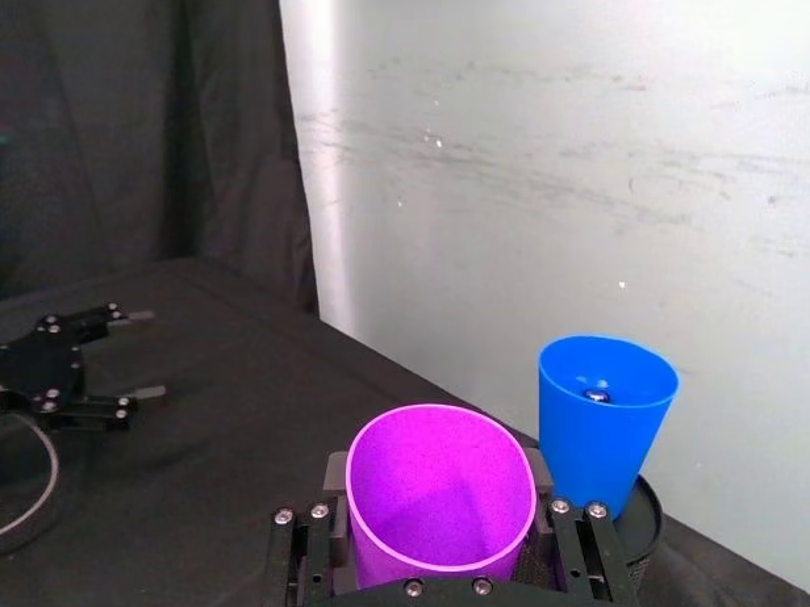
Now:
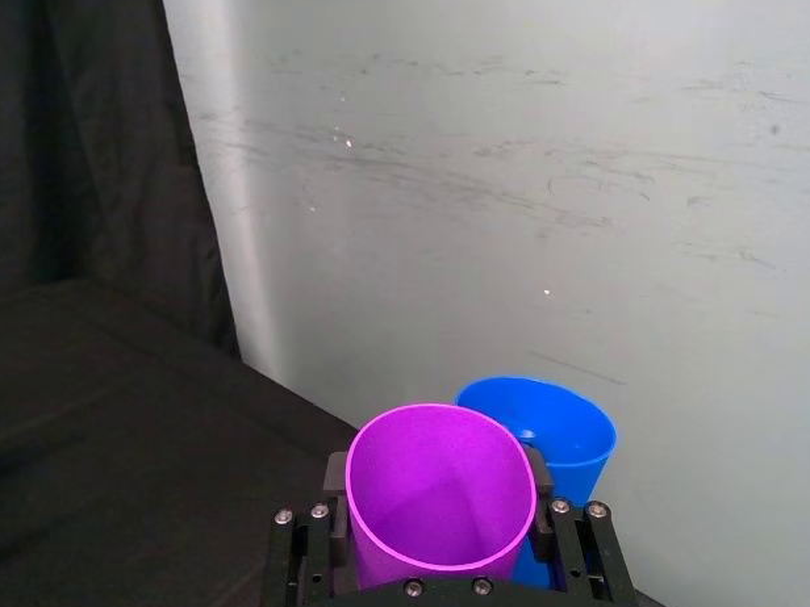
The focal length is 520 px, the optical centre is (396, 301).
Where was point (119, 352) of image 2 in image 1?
[235, 318]
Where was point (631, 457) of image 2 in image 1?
[699, 448]
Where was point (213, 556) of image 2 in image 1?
hidden
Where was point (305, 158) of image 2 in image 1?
[396, 156]
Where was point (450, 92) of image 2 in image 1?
[539, 97]
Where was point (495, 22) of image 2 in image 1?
[586, 34]
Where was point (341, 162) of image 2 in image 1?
[430, 160]
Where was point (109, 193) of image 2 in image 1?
[222, 184]
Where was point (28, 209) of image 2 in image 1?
[158, 194]
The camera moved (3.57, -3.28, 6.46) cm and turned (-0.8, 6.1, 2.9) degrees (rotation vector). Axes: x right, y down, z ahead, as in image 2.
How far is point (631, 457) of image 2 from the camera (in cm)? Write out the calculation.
Same point in image 1: (699, 448)
Lens distortion: small
Corrected for the turn = (699, 448) rotated by (0.8, -6.1, -2.9) degrees = (634, 419)
Shift in y = 419 - 457 = -38 px
Pixels from centre = 419 - 301 = 118 px
Depth = (focal length × move down - pixels from centre × move ahead) / shift = (520 × (-3.28) - 118 × 6.46) / (-38) = (-1705.6 - 762.28) / (-38) = -2467.88 / (-38) = 64.9 cm
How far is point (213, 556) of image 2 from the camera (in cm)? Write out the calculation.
Same point in image 1: hidden, so can't triangulate
Estimated depth ≈ 34.9 cm
